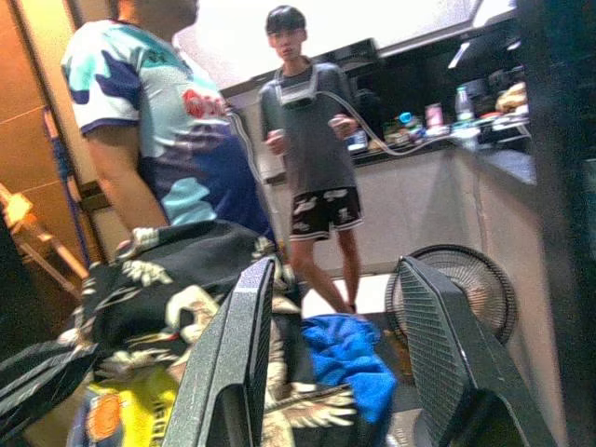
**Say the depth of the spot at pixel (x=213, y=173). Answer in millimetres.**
769 mm.

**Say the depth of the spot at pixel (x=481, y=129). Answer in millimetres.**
1204 mm.

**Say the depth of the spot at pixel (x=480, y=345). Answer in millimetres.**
73 mm.

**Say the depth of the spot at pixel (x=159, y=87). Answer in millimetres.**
716 mm.

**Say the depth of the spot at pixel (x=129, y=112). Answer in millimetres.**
682 mm.

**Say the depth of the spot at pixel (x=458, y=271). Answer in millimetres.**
1181 mm.

